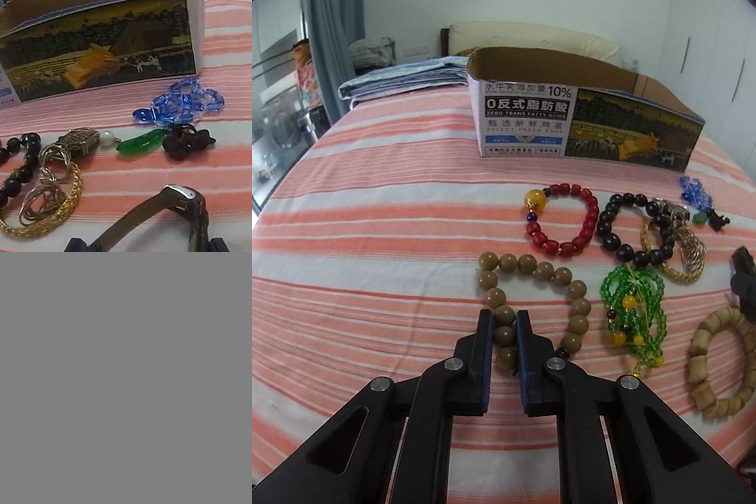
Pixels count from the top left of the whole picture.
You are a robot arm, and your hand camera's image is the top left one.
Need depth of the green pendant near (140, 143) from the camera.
approximately 0.177 m
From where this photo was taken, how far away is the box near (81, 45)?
approximately 0.229 m
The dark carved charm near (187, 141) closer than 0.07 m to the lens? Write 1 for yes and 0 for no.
0
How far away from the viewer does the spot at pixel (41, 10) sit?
approximately 0.394 m
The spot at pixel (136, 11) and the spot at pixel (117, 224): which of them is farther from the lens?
the spot at pixel (136, 11)
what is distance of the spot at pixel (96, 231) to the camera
approximately 0.137 m
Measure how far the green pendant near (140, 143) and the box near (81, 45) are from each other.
approximately 0.110 m
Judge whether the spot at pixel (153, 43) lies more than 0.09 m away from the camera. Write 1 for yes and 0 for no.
1
